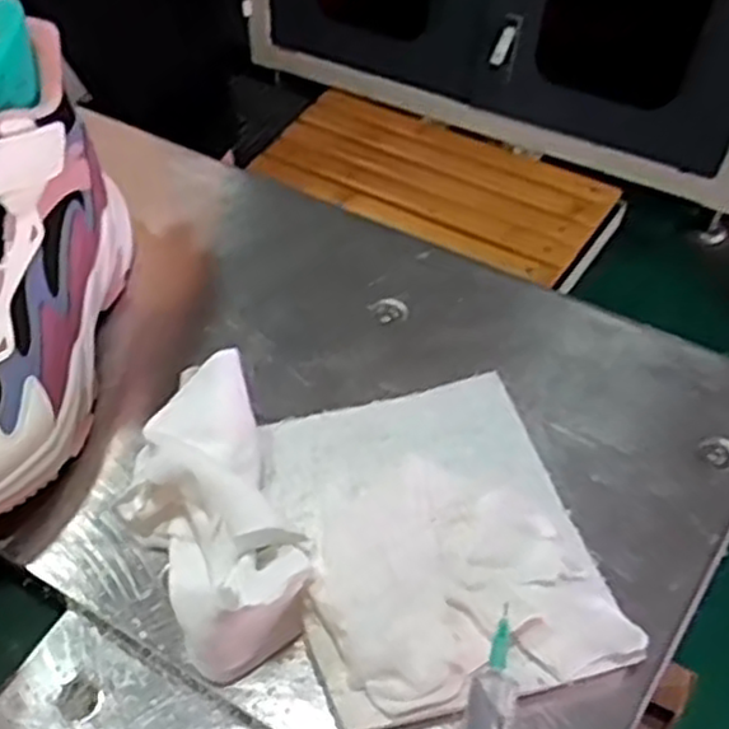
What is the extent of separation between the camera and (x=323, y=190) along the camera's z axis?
981mm

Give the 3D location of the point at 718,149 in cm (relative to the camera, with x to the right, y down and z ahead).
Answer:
(54.7, -32.3, 157.7)

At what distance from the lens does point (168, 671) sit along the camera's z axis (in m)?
0.360

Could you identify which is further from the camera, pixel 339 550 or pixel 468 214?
pixel 468 214

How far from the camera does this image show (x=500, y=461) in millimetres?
415

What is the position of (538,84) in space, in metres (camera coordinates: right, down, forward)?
(0.276, -0.451, 1.628)

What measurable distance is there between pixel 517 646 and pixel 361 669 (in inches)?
2.62

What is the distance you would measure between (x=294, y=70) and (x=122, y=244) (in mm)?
1459

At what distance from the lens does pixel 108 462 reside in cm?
43.6

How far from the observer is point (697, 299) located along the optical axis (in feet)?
6.063

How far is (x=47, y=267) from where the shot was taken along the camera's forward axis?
0.426 metres

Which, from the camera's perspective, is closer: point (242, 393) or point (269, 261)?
point (242, 393)

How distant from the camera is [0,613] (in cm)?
42.0

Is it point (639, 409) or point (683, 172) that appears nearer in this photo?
point (639, 409)

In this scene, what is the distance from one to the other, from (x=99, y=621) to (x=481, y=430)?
0.203m

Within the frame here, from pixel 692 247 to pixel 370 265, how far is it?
1.366 meters

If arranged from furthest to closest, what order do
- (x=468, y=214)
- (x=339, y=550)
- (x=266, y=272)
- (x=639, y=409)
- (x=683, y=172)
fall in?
(x=683, y=172)
(x=468, y=214)
(x=266, y=272)
(x=639, y=409)
(x=339, y=550)

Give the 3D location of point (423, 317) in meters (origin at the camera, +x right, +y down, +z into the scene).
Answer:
(0.030, -0.023, 0.506)

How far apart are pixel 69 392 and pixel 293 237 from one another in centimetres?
17.6

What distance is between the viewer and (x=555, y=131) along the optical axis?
1.670 metres

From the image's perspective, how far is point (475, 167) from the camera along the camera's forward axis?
3.341 feet

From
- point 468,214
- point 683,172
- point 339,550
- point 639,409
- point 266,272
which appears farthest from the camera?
point 683,172

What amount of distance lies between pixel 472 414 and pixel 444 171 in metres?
0.621
